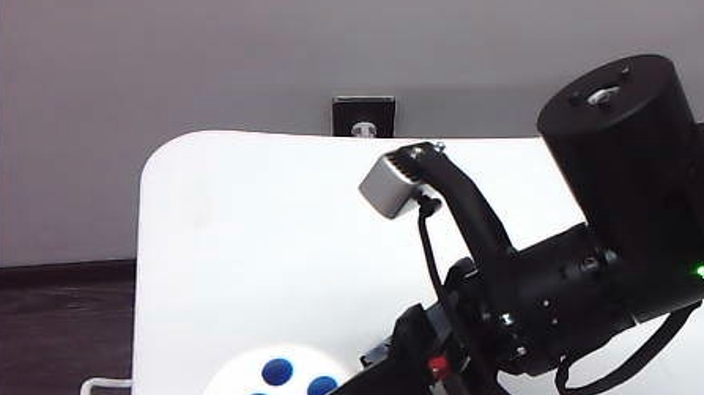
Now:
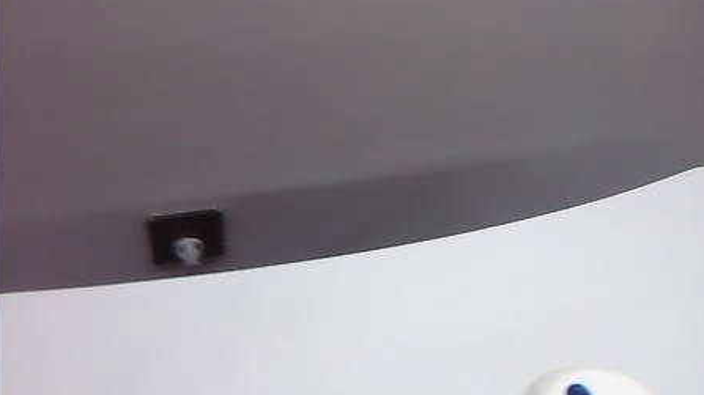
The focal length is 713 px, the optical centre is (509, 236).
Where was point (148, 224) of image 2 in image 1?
[334, 104]
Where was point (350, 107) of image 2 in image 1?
[520, 11]
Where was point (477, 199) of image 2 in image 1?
hidden
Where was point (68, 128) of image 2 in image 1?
[278, 9]
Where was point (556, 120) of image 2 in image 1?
out of view
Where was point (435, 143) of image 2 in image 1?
[595, 55]
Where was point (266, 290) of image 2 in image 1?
hidden
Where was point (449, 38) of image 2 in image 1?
out of view
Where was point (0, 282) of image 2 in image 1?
hidden
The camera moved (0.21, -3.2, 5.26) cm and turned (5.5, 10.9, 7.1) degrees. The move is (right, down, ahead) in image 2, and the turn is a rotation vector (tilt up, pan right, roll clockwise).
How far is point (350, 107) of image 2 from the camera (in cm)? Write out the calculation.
Same point in image 1: (520, 11)
Lens distortion: small
Without the rotation = (520, 11) rotated by (-5.5, -10.9, -7.1) degrees = (361, 90)
Parallax in y = 90 - 107 = -17 px
Pixels from centre = 90 - 236 = -146 px
Depth = (focal length × move down - pixels from centre × move ahead) / parallax = (713 × (-3.2) - (-146) × 5.26) / (-17) = (-2281.6 - (-767.96)) / (-17) = -1513.64 / (-17) = 89.0 cm
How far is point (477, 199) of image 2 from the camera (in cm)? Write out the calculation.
Same point in image 1: hidden, so can't triangulate
Depth ≈ 112.4 cm
